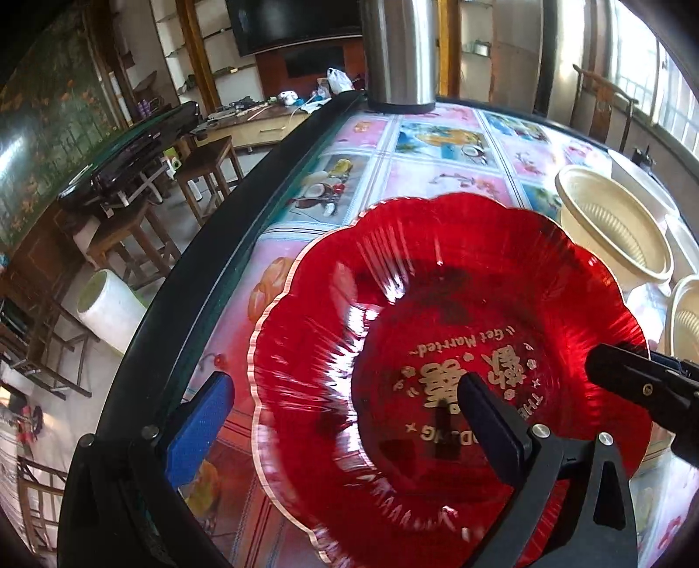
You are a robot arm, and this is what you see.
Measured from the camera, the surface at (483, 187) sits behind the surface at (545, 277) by 0.08m.
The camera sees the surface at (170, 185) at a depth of 1.94m.
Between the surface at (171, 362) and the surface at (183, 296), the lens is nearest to the surface at (171, 362).
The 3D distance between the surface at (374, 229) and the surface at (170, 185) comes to 2.62m.
